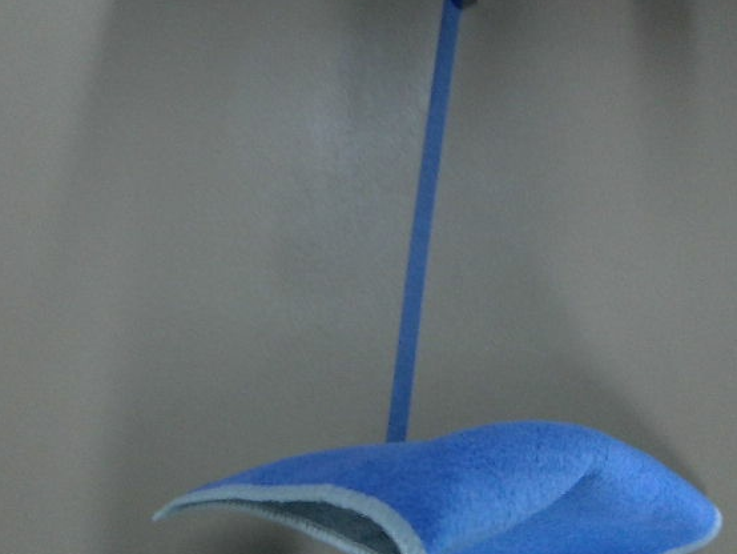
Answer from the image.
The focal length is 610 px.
The z-distance from the camera to the spot at (92,316) is thirty-two centimetres.
Between the spot at (383,120) and the spot at (92,316), the distance is nineteen centimetres.
The spot at (91,117) lies at roughly thirty-three centimetres from the camera.
The distance between the lens and the spot at (15,21) is thirty-four centimetres.
The spot at (188,243) lies at roughly thirty-two centimetres from the camera.
The spot at (448,361) appears at a camera distance of thirty-two centimetres.
Going straight from the spot at (188,243) to the spot at (448,361) covers fifteen centimetres.
The spot at (506,109) lies at roughly thirty-four centimetres from the camera.
